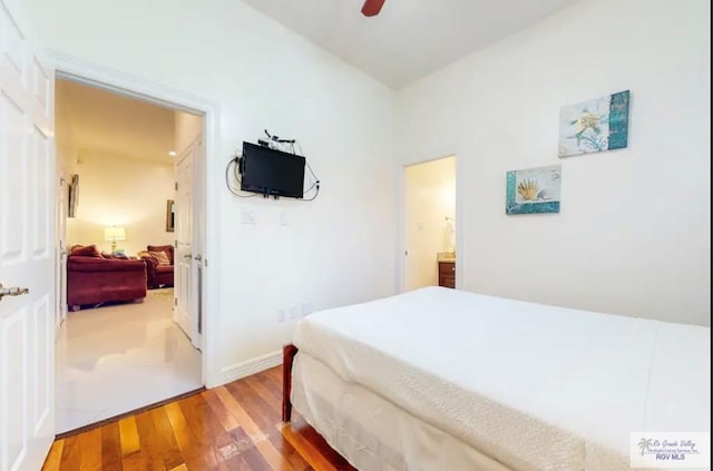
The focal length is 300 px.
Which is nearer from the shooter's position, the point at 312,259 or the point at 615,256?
the point at 615,256

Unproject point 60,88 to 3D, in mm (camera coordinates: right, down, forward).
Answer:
(-3375, -1678, 3447)

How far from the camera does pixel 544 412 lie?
840mm

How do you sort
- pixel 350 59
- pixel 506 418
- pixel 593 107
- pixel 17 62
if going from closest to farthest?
pixel 506 418
pixel 17 62
pixel 593 107
pixel 350 59

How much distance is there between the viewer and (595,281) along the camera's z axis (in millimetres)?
2295

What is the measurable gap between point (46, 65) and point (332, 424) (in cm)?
233

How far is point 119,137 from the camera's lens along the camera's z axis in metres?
5.43

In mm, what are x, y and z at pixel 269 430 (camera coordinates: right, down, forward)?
(-496, 1107, 1715)

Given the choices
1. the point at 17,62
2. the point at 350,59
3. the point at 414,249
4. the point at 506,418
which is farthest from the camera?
the point at 414,249

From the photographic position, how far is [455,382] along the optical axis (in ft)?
3.34

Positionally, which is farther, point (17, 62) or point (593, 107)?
point (593, 107)

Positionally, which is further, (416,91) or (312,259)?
(416,91)

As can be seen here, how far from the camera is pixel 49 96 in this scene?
1.58 metres

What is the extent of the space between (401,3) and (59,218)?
4393 mm

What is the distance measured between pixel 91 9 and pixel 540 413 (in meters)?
2.89

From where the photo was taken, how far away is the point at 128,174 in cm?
672

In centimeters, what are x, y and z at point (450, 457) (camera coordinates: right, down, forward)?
(32, 75, 103)

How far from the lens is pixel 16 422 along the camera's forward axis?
116 cm

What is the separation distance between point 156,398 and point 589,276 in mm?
3252

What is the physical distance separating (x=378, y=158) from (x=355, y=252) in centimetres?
115

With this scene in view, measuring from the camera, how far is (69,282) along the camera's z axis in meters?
4.14

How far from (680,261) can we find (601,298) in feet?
1.68

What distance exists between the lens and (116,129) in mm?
5027
